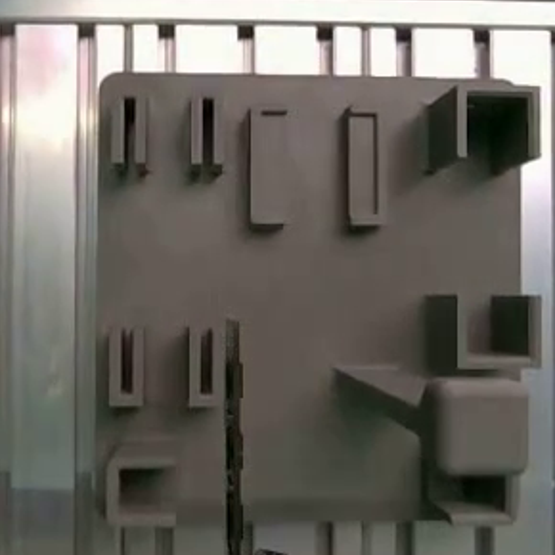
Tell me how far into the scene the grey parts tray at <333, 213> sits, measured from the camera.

14.6 in.

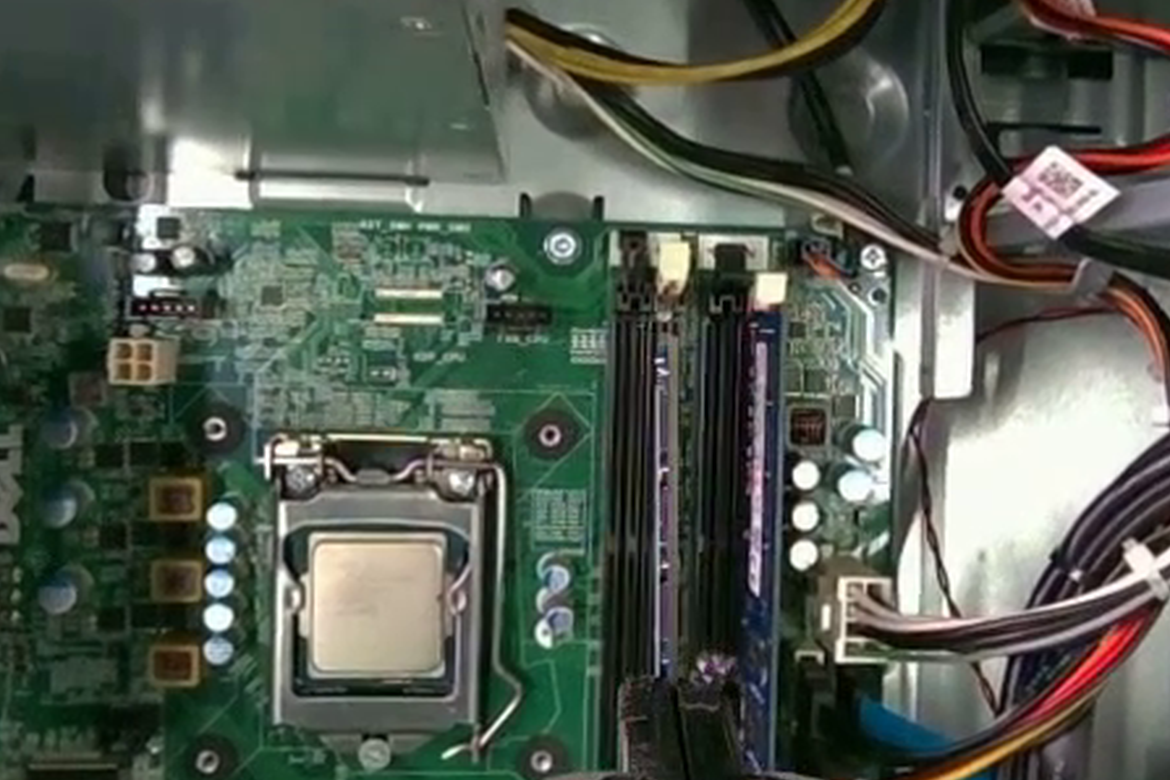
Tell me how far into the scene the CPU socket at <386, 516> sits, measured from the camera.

9.0 in.

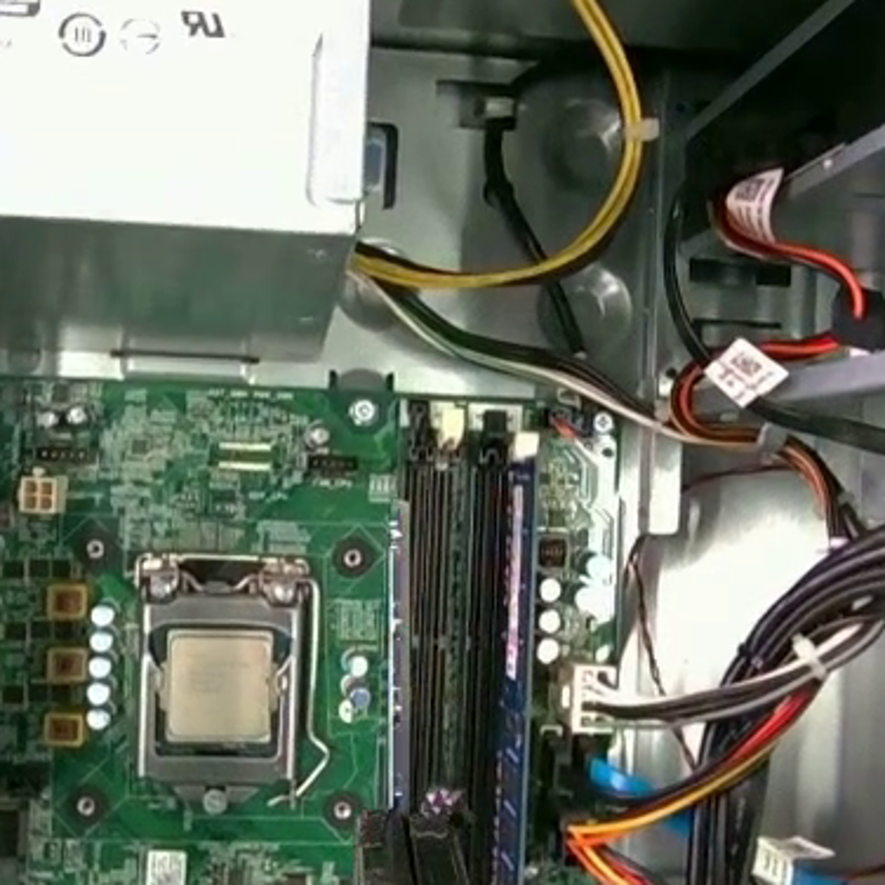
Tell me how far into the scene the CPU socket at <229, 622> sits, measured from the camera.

10.6 in.

